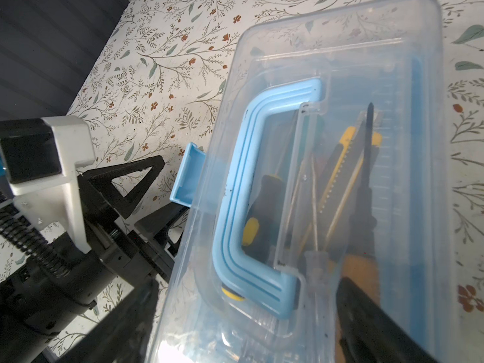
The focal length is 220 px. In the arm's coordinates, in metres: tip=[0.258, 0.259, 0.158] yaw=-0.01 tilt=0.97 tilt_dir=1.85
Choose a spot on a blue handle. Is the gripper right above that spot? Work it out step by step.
Blue handle: at (281, 98)
Where the gripper would land: (302, 282)
Error right in the image ~ 0.020 m (measured in the arm's xy plane; from this camera angle, the point appears left of the landing spot)
Error up in the image ~ 0.107 m
Image right, in the arm's axes = (cos(yaw), sin(yaw)) = (cos(-0.01), sin(-0.01)) = (1.000, -0.010)
Image up, in the arm's axes = (-sin(yaw), cos(yaw)) = (0.010, 1.000)
Move = error right * image right + error up * image up = 0.020 * (1.000, -0.010) + 0.107 * (0.010, 1.000) = (0.021, 0.107) m
Goal = tip + move = (0.258, 0.259) + (0.021, 0.107) = (0.279, 0.366) m
Distance to move = sqrt(0.021**2 + 0.107**2) = 0.109 m
Lined up (within 0.02 m)? 0.109 >= 0.02, so no
